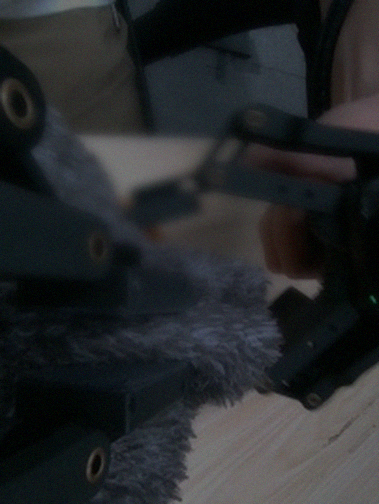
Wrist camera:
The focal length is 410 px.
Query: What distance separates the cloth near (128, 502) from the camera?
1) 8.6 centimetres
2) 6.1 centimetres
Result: 1) 8.6 centimetres
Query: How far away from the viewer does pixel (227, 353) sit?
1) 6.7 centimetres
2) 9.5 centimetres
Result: 2) 9.5 centimetres
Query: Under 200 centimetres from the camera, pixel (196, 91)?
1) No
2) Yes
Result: 2) Yes
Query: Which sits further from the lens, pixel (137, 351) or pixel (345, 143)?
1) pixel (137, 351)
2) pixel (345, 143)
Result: 2) pixel (345, 143)
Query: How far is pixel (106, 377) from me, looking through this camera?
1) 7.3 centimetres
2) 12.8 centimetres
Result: 1) 7.3 centimetres
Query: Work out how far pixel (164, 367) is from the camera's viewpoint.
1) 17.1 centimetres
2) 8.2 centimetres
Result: 2) 8.2 centimetres
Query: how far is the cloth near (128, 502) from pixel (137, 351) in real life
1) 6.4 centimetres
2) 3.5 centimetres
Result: 2) 3.5 centimetres
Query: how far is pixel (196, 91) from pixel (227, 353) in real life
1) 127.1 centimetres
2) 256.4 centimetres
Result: 1) 127.1 centimetres
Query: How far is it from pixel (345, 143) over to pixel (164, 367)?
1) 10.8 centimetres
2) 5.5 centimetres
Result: 1) 10.8 centimetres
